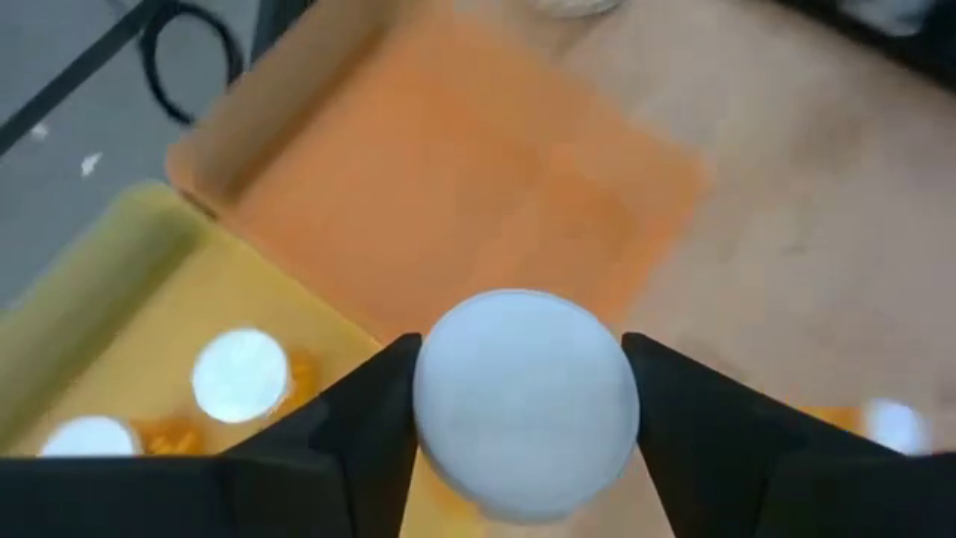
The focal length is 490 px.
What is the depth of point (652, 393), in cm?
8.9
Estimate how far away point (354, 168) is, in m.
0.333
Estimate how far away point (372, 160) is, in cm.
33.5
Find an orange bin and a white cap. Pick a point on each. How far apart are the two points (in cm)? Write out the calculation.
Orange bin: at (447, 195), depth ≈ 33.1 cm
White cap: at (522, 396), depth ≈ 9.1 cm
Offset across the image ≈ 8.3 cm
Depth offset = 33.1 - 9.1 = 24.0 cm
Total distance = √(offset across the image² + depth offset²) = √(8.3² + 24.0²) = 25.4 cm
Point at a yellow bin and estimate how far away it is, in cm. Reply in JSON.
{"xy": [135, 299], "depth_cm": 29.7}
